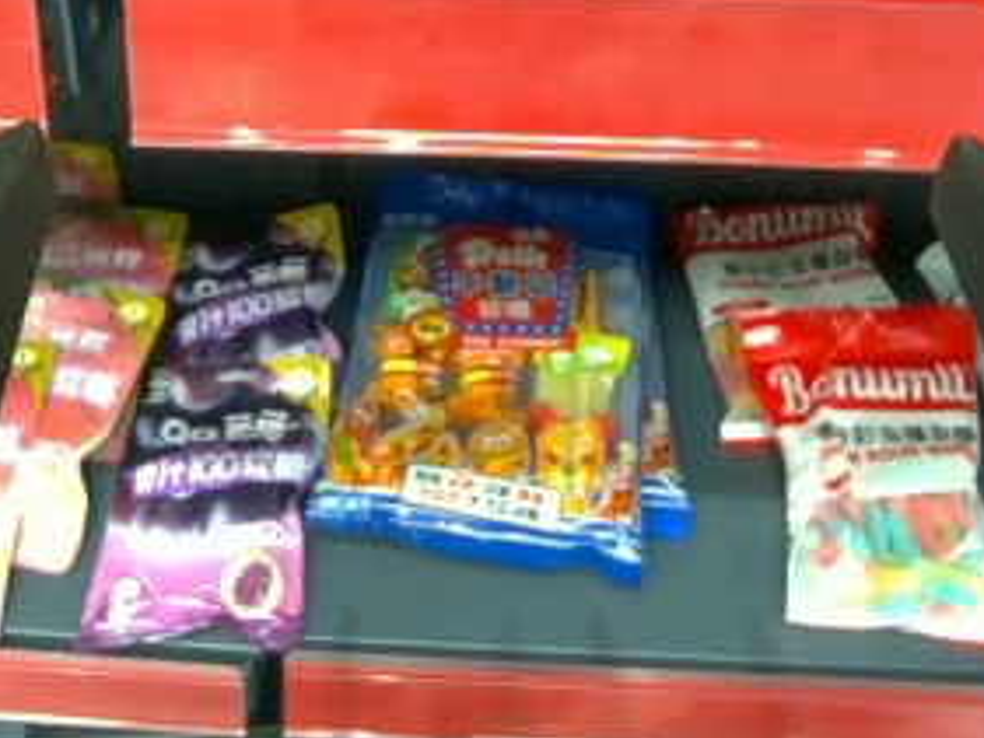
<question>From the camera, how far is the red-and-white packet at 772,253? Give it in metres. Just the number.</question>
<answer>0.550</answer>
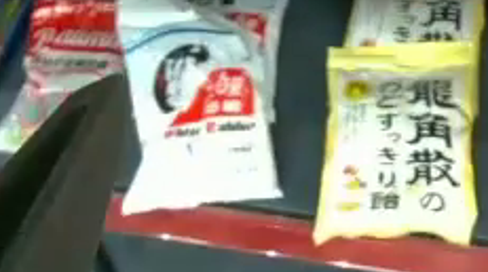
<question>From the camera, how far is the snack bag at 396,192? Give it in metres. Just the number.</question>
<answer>0.594</answer>
